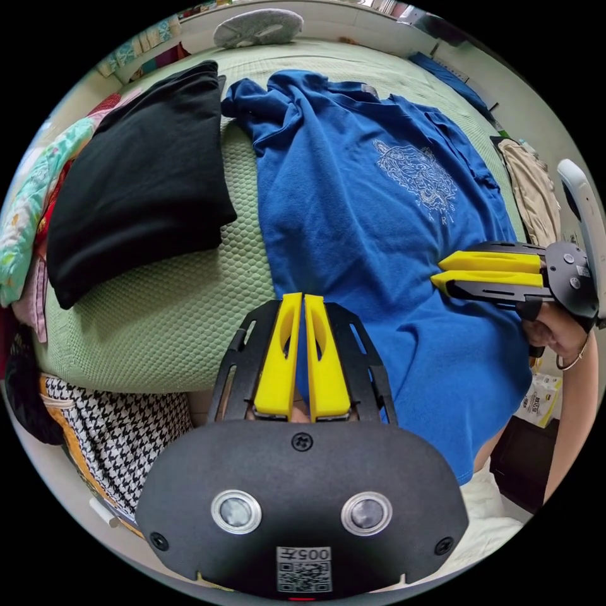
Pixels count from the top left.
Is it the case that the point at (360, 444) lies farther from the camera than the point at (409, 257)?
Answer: No
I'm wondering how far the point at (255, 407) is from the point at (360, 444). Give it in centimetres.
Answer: 4.2 cm
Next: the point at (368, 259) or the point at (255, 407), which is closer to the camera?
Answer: The point at (255, 407)
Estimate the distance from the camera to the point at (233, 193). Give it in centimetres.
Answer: 14.3 cm
